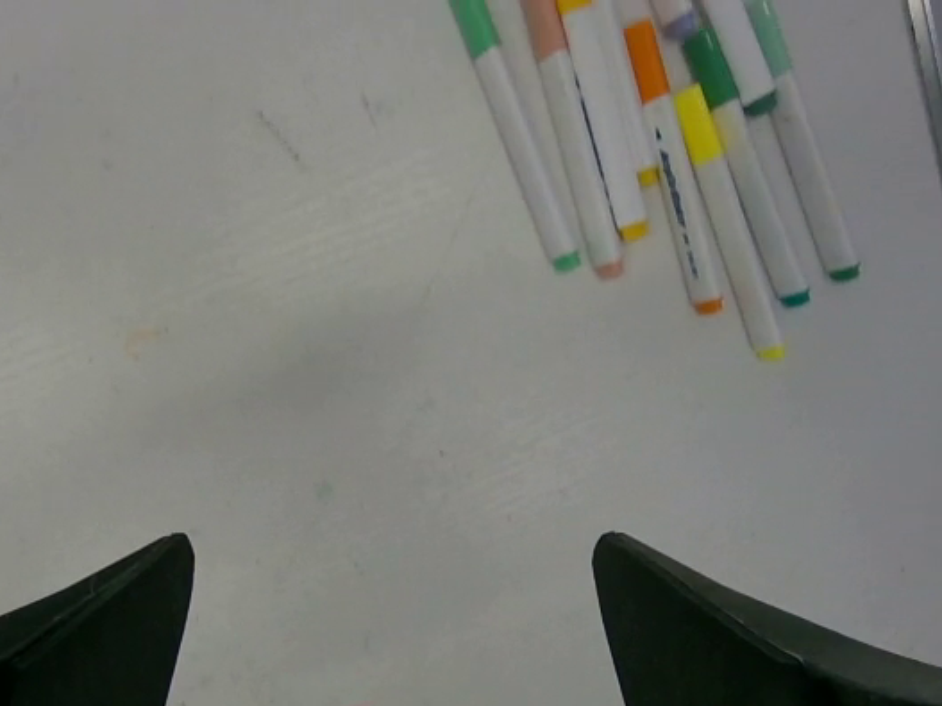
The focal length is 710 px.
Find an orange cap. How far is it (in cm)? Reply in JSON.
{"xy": [647, 67], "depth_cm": 27.9}
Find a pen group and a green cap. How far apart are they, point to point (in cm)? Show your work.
Pen group: pixel (664, 102), depth ≈ 28.1 cm
Green cap: pixel (481, 36), depth ≈ 28.0 cm
Offset across the image ≈ 7.8 cm
Depth offset = 28.1 − 28.0 = 0.1 cm
Distance = √(offset across the image² + depth offset²) = √(7.8² + 0.1²) = 7.8 cm
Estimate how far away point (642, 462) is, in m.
0.324
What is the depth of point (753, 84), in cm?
28.2
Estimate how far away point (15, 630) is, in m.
0.094
